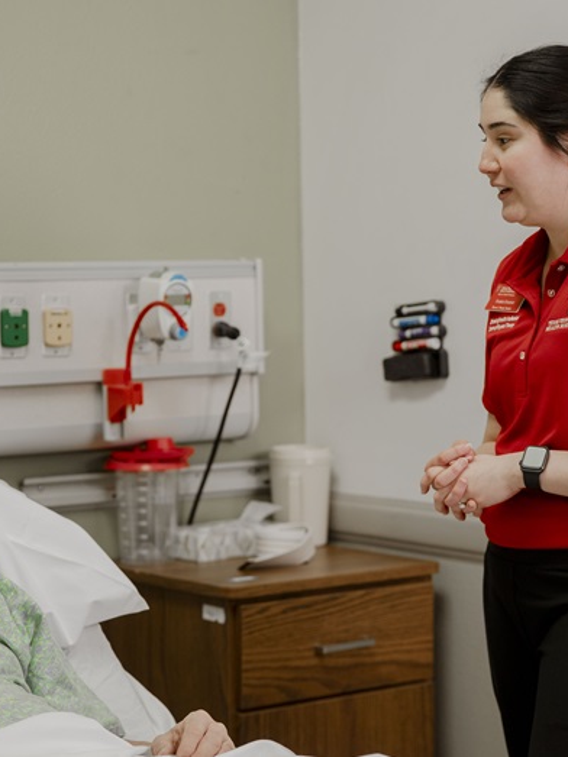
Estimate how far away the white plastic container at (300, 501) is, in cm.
318.6
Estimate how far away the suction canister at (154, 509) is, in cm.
299.8
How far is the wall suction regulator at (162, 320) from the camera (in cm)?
292.2
